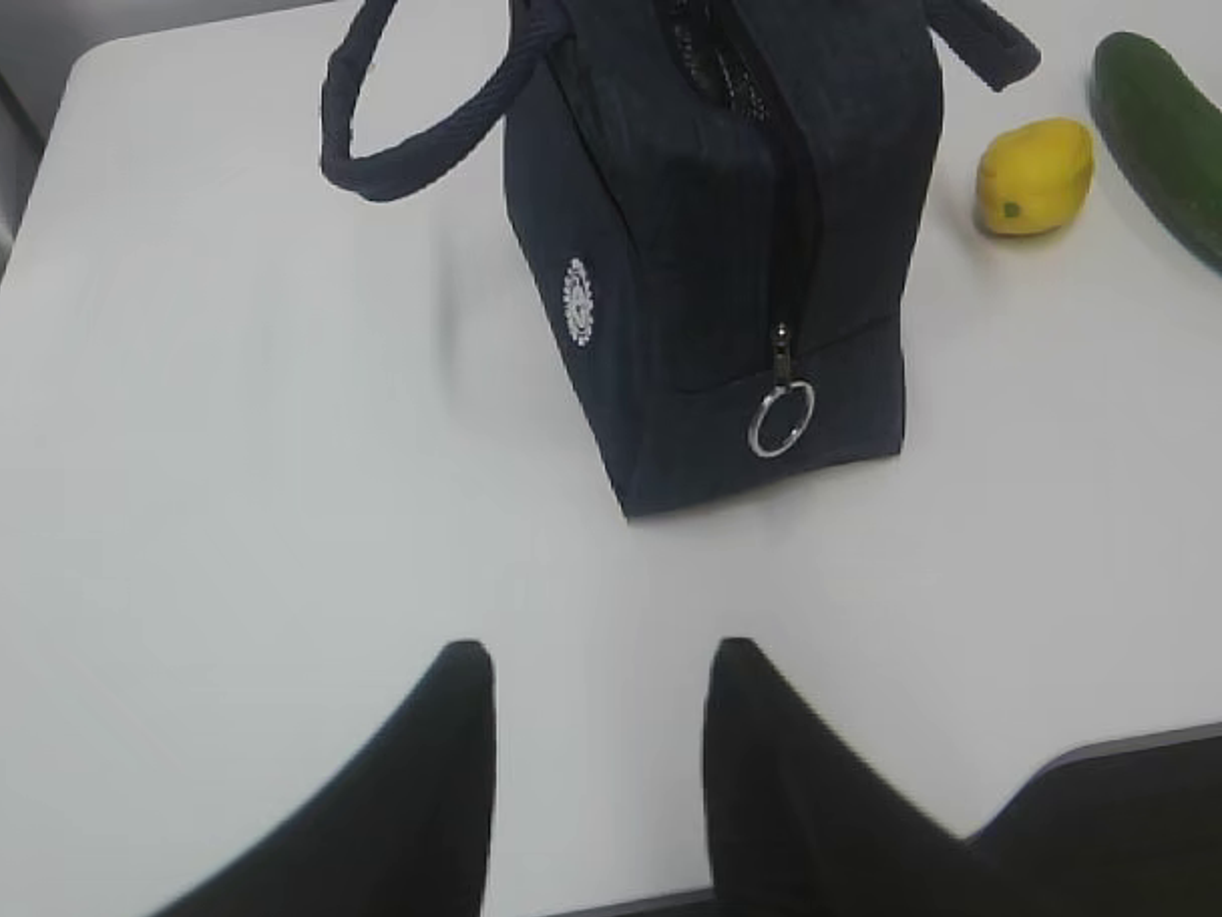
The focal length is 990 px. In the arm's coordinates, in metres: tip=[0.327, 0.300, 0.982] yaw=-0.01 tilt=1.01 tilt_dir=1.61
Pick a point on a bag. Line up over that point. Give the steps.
Bag: pixel (720, 159)
Spot straight below the gripper: below the picture
Gap right in the picture ≈ 0.027 m
Gap up in the picture ≈ 0.151 m
Picture right, in the arm's axes = (cos(yaw), sin(yaw)) = (cos(-0.01), sin(-0.01)) = (1.000, -0.010)
Picture up, in the arm's axes = (-sin(yaw), cos(yaw)) = (0.010, 1.000)
Move = gap right * picture right + gap up * picture up = 0.027 * (1.000, -0.010) + 0.151 * (0.010, 1.000) = (0.029, 0.151) m
New position = tip + move = (0.327, 0.300) + (0.029, 0.151) = (0.356, 0.451) m
Length of the move = sqrt(0.029^2 + 0.151^2) = 0.154 m
Already lined up (within 0.02 m)? 0.154 >= 0.02, so no
